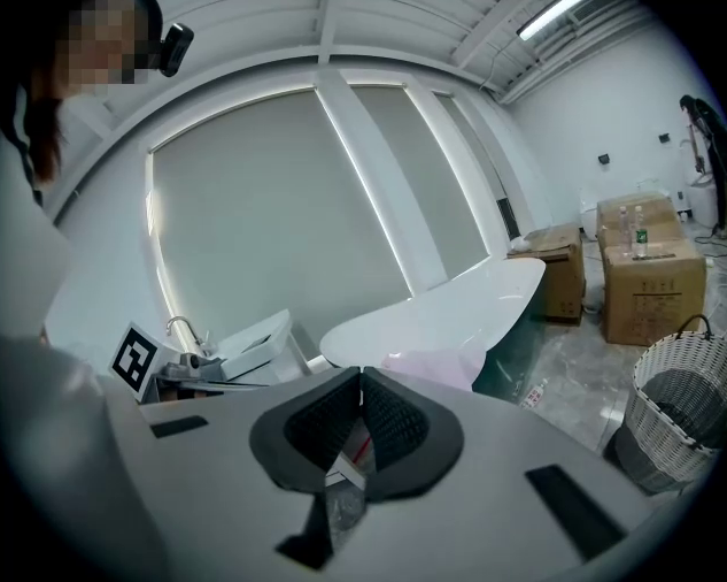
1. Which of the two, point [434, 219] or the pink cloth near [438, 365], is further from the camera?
point [434, 219]
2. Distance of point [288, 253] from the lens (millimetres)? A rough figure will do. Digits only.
1007
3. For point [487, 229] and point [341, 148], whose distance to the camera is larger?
point [487, 229]
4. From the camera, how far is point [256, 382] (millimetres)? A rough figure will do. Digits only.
414
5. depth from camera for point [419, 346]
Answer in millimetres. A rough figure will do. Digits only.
963
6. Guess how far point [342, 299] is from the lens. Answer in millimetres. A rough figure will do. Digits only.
1104
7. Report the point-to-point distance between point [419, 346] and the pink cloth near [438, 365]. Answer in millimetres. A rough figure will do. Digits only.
725
